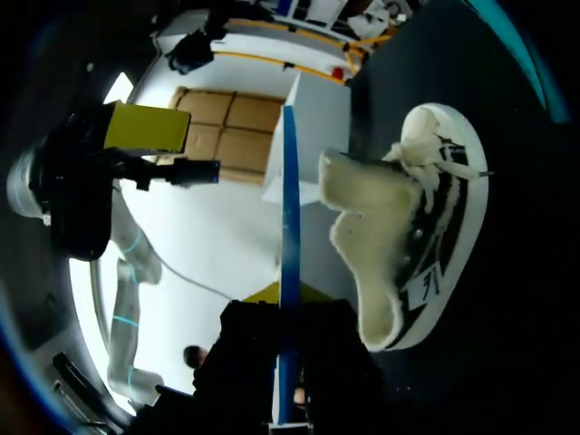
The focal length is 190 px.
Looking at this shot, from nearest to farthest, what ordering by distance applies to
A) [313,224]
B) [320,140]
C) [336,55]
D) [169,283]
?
[320,140] < [313,224] < [169,283] < [336,55]

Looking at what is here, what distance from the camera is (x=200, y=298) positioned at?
4.670 ft

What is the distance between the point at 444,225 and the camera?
4.12 inches

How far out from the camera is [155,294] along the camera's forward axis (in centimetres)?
130.9

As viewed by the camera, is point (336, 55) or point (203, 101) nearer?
point (203, 101)

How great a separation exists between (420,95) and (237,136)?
1.447 metres

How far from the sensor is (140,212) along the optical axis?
4.394ft

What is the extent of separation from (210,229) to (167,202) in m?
0.467

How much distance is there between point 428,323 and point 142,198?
6.261 ft

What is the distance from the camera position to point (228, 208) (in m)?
1.521

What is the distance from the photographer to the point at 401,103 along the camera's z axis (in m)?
0.225

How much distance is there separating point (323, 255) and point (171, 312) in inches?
65.33

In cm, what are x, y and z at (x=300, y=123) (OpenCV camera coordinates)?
(2.3, -18.9, 36.7)

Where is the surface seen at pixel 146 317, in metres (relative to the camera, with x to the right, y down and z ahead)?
(-1.360, 0.979, 1.247)

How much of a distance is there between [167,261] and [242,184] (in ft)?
3.111

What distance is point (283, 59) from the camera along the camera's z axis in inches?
63.59

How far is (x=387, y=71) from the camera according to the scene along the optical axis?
0.253 metres

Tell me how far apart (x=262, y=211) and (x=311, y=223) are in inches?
41.50

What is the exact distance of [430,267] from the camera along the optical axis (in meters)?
0.110

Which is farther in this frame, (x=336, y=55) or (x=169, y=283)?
(x=336, y=55)

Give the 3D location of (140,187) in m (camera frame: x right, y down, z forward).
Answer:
(-0.149, -0.028, 0.148)

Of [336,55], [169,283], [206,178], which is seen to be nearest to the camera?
[206,178]
